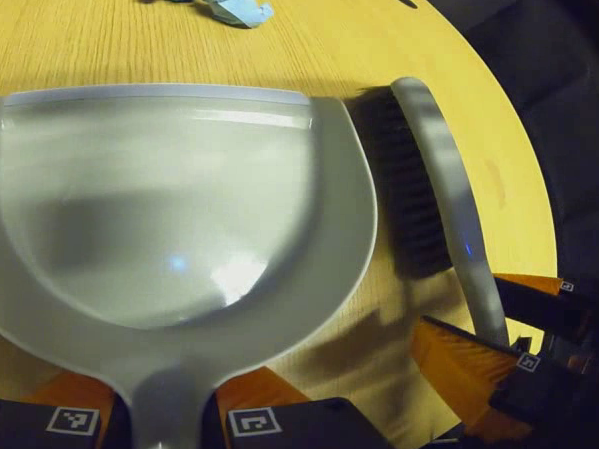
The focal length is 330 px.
<question>Say which is more distant from the camera: the surface at column 110, row 420 or the surface at column 98, row 70.</question>
<answer>the surface at column 98, row 70</answer>
<question>Is it the case that the surface at column 165, row 347 is closer to the camera than the surface at column 342, row 210? Return a boolean.</question>
<answer>true</answer>
<question>Camera distance of the surface at column 113, row 17?</question>
<answer>16 cm</answer>
<question>Estimate how far from the lens the surface at column 225, row 38 is.</question>
<answer>19 cm</answer>
<question>distance camera the surface at column 123, row 92</question>
<answer>13 cm</answer>
